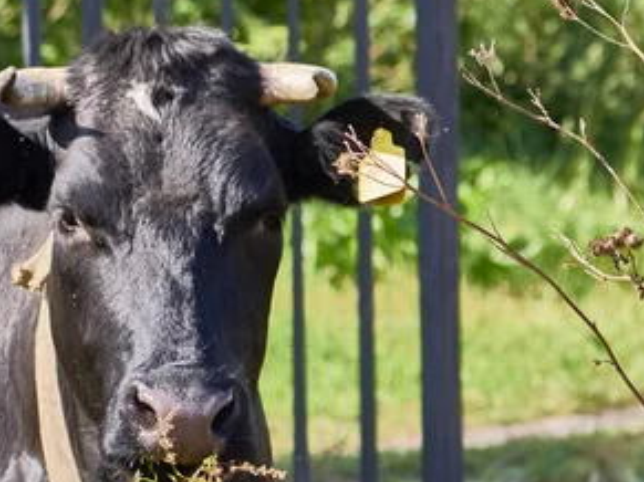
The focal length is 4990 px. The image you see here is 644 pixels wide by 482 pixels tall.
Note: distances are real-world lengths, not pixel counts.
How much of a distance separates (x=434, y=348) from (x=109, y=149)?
3160 millimetres

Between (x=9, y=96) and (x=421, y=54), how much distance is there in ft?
9.01

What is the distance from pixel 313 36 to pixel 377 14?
163cm

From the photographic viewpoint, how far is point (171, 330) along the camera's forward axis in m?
6.74

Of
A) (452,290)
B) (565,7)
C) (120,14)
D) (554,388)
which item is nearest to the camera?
(565,7)

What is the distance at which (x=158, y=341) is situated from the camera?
673cm

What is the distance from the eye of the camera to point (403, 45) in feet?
77.7

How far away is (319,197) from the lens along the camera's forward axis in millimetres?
7867

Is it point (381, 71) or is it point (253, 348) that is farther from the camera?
point (381, 71)

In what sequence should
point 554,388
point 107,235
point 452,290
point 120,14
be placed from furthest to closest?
point 120,14, point 554,388, point 452,290, point 107,235

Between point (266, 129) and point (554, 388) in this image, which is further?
point (554, 388)

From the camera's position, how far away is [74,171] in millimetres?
7104

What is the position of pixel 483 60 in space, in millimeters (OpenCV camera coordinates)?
(186, -207, 5736)

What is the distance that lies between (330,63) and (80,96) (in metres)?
14.9

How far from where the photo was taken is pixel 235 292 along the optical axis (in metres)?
6.98

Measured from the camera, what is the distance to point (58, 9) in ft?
65.7

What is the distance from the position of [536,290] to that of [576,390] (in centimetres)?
305

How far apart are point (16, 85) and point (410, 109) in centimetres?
70

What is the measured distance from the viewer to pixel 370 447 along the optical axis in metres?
9.90

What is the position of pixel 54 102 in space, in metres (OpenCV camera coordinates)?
(-0.40, -0.20, 7.38)

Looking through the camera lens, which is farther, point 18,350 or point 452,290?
point 452,290

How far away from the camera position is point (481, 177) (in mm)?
22010

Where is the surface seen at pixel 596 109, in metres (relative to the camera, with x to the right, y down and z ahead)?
(1.36, -0.65, 24.72)
